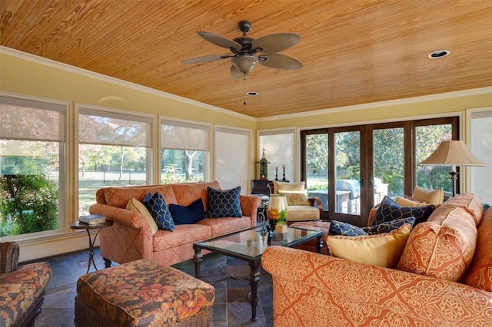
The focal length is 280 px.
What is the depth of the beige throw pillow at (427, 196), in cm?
300.8
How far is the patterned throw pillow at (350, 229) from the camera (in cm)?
163.4
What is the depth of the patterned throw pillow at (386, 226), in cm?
164.9
